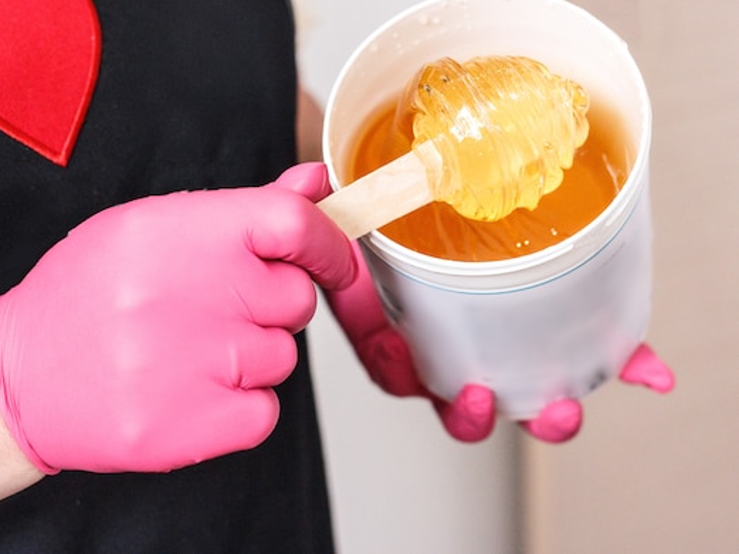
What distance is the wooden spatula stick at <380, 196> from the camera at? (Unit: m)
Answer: 0.465 m
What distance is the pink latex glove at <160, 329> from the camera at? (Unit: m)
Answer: 0.475 m
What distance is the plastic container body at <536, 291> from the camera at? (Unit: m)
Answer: 0.469 m
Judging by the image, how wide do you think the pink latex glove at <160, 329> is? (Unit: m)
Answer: 0.086 m
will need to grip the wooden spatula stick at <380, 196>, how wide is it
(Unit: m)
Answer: 0.016 m
